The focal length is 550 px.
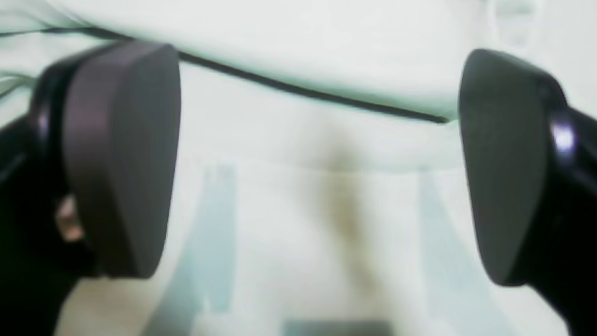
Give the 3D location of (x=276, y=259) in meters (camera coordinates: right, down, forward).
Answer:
(-0.007, 0.031, 0.190)

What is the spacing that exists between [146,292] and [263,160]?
0.061 m

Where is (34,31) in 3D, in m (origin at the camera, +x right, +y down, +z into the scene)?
(-0.094, -0.049, 0.194)

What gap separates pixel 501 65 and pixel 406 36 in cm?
9.9

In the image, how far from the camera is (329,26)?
18.7 centimetres

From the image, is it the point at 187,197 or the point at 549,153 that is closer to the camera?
the point at 549,153

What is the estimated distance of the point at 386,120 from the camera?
0.617 ft

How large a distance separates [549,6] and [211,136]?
127mm

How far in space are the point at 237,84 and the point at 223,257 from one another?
0.200 ft

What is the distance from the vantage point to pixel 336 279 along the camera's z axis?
188 millimetres

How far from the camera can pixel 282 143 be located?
0.625ft

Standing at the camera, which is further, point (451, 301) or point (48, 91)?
point (451, 301)

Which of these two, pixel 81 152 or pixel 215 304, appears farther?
pixel 215 304

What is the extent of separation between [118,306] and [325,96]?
0.102 meters

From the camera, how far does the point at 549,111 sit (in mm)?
74

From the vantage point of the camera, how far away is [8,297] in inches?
2.93

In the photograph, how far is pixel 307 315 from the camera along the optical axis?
0.188 metres

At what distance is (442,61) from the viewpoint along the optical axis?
0.596 ft

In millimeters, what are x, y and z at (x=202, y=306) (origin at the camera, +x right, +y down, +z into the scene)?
(-33, 47, 192)

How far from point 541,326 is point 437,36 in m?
0.102

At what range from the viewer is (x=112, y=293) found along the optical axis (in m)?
0.194
